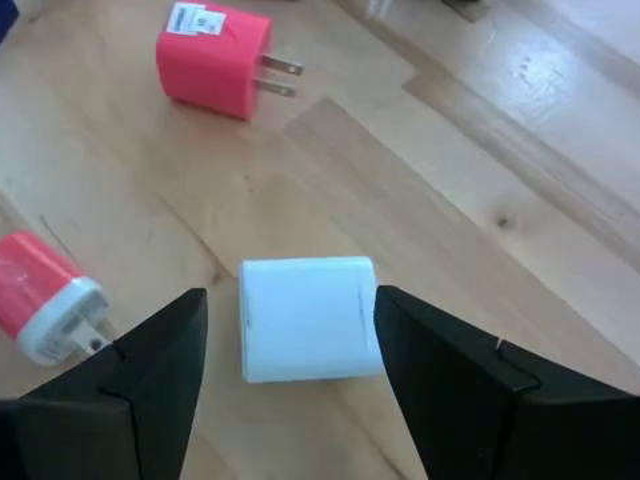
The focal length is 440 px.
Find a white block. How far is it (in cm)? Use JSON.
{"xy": [306, 295], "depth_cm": 14.1}
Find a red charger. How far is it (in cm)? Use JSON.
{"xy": [214, 46], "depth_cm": 16.3}
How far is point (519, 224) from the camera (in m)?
0.18
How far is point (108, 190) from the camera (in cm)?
17.7
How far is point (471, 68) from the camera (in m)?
0.21
